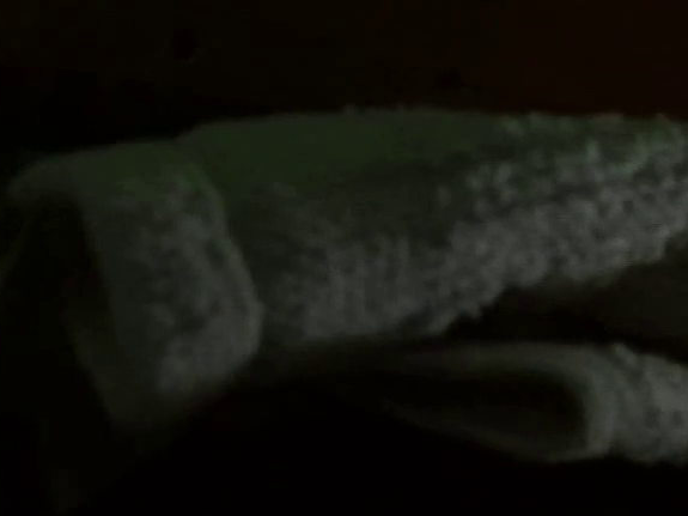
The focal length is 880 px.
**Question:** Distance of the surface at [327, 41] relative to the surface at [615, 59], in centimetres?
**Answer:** around 8.8 centimetres

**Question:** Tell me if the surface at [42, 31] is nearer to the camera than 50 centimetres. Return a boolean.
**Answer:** true

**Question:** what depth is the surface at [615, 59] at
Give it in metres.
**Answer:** around 0.273 metres

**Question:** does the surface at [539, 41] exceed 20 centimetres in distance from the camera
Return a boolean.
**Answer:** true

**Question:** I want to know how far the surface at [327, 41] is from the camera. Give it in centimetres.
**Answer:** around 24.6 centimetres

